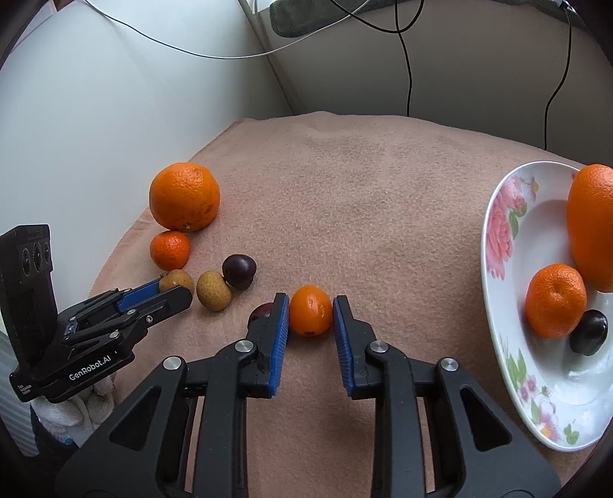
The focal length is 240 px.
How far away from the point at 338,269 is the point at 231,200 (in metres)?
0.142

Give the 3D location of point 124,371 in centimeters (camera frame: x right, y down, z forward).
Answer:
(-17.0, 12.0, 14.4)

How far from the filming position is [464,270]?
114 millimetres

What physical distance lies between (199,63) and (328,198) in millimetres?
328

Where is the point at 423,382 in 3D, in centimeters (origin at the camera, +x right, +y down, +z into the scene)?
(3.8, 4.7, 6.2)

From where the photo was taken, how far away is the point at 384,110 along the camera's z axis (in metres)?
0.345

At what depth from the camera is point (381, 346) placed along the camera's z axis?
3.00 inches

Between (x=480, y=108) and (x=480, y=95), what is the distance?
0.91 inches

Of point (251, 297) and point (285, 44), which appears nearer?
point (251, 297)

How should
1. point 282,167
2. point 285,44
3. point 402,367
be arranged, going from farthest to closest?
point 285,44
point 282,167
point 402,367

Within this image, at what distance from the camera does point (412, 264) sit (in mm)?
128

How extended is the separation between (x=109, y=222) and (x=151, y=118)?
15.7 centimetres

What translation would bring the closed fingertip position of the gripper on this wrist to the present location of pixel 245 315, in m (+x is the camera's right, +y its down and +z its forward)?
(-0.042, 0.012, 0.019)

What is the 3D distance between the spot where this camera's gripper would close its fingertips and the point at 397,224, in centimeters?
7.8

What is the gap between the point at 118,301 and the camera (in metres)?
0.146

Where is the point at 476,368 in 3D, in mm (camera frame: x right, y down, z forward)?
(84, 63, 83)

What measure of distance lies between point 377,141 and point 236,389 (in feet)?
0.718

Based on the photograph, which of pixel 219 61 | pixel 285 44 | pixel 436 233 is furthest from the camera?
pixel 285 44

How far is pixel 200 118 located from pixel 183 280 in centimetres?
28.3

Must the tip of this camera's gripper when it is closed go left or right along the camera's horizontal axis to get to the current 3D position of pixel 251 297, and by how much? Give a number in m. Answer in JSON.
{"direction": "left", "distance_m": 0.039}

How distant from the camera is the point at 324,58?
1.036 feet

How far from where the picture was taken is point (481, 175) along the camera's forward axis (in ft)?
0.473

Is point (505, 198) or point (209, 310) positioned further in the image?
point (209, 310)

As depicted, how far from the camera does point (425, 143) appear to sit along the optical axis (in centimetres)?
18.3

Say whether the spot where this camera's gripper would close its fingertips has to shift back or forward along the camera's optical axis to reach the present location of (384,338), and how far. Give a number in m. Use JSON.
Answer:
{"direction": "back", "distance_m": 0.018}

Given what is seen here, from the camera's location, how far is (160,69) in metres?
0.222
